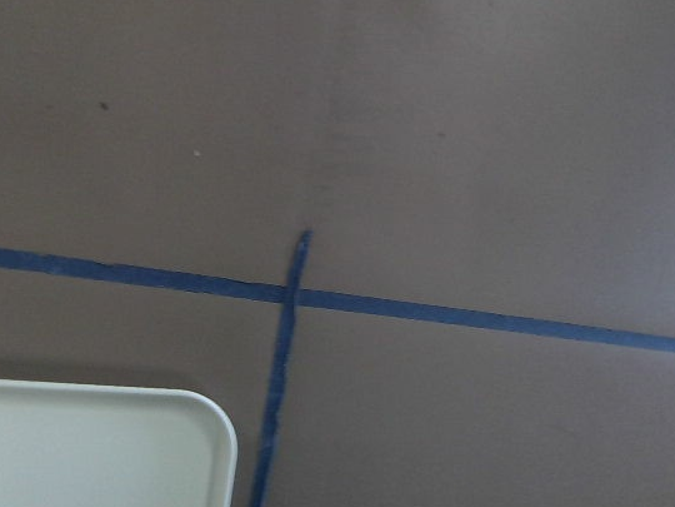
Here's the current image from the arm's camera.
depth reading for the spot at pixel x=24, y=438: 11.4 inches
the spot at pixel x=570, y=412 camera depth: 14.9 inches
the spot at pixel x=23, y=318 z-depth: 11.6 inches
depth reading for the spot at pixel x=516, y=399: 14.5 inches
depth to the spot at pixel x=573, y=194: 15.2 inches
